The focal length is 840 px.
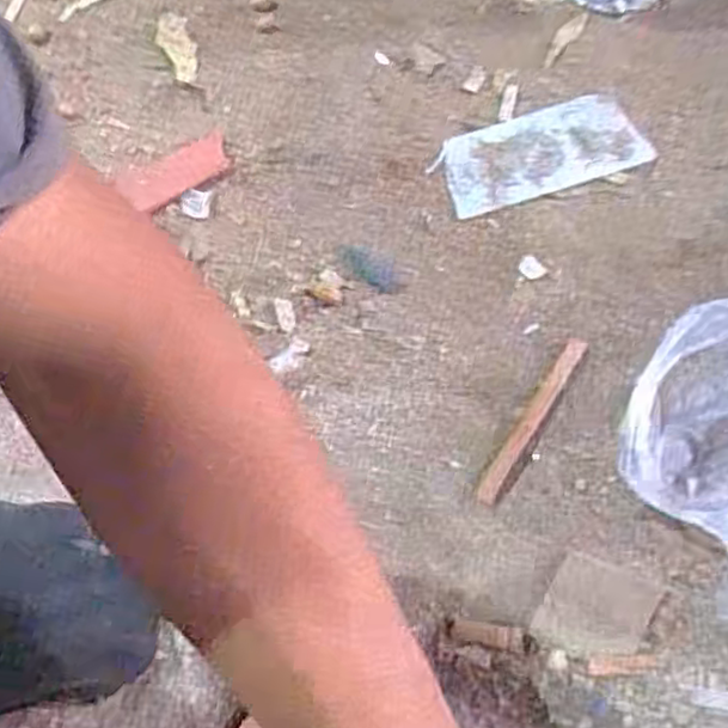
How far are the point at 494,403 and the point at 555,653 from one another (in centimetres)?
13.7

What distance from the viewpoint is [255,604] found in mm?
250

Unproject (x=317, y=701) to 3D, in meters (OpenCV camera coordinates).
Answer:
(-0.014, 0.101, 0.252)

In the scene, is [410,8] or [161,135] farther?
[410,8]

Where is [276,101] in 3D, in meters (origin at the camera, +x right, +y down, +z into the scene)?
(-0.064, -0.194, 0.618)

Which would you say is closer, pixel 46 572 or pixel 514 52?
pixel 46 572

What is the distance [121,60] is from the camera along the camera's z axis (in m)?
0.636

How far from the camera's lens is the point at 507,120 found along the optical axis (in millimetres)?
594

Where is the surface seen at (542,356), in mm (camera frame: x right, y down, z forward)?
(101, -4, 476)

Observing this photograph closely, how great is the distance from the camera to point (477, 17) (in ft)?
2.183

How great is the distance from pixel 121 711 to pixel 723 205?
1.476ft

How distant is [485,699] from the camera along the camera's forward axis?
376 mm

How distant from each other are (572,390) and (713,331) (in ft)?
0.265

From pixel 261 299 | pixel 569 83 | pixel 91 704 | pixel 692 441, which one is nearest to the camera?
pixel 91 704

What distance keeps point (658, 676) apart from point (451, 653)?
0.301 ft

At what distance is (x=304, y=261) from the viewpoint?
523 millimetres

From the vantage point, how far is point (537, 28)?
65.5 cm

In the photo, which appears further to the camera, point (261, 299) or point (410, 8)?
point (410, 8)

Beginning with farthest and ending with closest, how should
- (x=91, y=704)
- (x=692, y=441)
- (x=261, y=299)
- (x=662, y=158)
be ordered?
(x=662, y=158), (x=261, y=299), (x=692, y=441), (x=91, y=704)

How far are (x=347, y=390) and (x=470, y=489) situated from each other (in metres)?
0.089

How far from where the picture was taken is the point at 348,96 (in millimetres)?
614

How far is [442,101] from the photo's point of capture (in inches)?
23.78

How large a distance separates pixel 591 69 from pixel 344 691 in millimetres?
519
